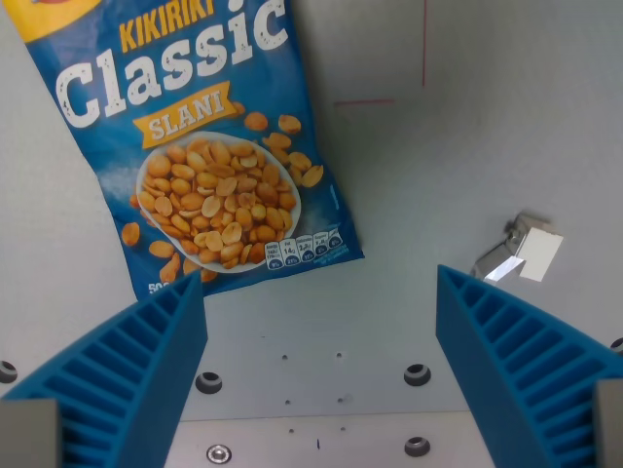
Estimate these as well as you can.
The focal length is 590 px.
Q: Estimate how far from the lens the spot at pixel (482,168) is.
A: 13.7 inches
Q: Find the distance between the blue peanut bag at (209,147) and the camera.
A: 12.0 inches
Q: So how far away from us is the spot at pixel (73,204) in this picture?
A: 14.0 inches
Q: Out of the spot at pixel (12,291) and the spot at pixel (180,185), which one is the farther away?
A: The spot at pixel (12,291)
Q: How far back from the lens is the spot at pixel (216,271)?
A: 13.7 inches
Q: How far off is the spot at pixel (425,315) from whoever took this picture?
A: 15.3 inches
